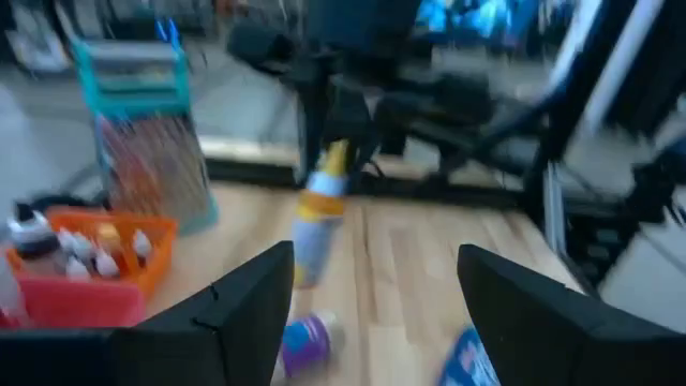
What lateral correction lines the TCP up with the teal-handled grater near (132, 73)? A rough figure will do. Don't use digits.
=> left by twenty-seven centimetres
how far left right up down to get on the bottle near (313, 339)
A rough figure will do. Don't use digits.
=> left by four centimetres / down by nineteen centimetres
After a 20 centimetres push forward along its pointing axis, is the end effector still shy of the teal-handled grater near (132, 73)?
=> yes
Looking down the gripper's axis, how far ahead of the tips is the bottle near (313, 339)? A rough figure will do. Don't use digits.
=> seventeen centimetres
